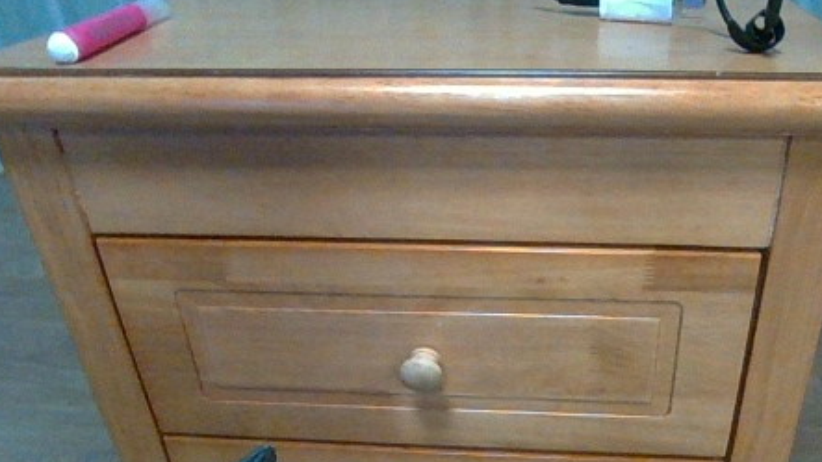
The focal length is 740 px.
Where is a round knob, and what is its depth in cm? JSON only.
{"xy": [423, 366], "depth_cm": 42.2}
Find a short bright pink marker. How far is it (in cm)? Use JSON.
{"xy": [97, 32], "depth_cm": 39.6}
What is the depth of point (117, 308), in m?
0.443
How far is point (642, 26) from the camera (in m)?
0.433
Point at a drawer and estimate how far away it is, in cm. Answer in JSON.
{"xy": [565, 347], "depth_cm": 43.0}
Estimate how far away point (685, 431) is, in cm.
45.6
